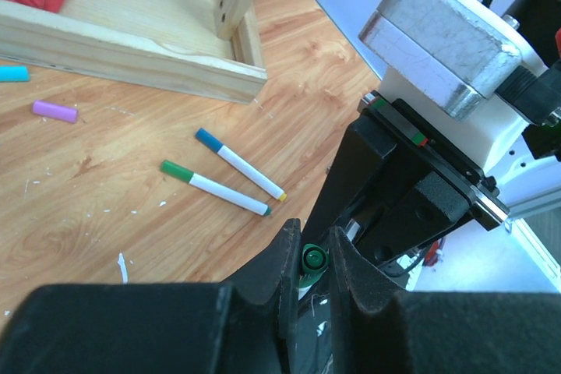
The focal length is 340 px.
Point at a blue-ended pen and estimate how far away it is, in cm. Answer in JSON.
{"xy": [9, 74], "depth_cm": 27.9}
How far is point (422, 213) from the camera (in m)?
0.137
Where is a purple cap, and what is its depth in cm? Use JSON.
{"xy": [58, 112], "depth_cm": 28.9}
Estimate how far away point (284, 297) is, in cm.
7.7
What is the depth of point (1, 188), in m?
0.254
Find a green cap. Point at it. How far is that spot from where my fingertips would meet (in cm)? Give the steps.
Where the fingertips would meet: at (316, 232), depth ≈ 14.9 cm
Green cap: at (170, 167), depth ≈ 32.9 cm
Forward = object depth - fingertip depth = 32.9 - 14.9 = 18.0 cm
Right of the fingertips ≈ -14.4 cm
Down from the fingertips ≈ -4.1 cm
Total distance = sqrt(forward^2 + right^2 + down^2) = sqrt(18.0^2 + (-14.4)^2 + (-4.1)^2) = 23.4 cm
